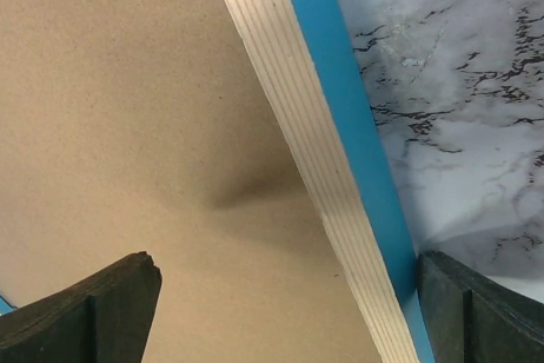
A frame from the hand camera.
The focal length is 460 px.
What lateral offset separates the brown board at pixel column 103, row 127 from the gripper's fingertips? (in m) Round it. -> 0.07 meters left.
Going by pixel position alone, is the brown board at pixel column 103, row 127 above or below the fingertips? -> Above.
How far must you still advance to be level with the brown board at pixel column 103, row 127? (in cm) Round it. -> 4 centimeters.
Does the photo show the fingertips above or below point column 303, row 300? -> Above.
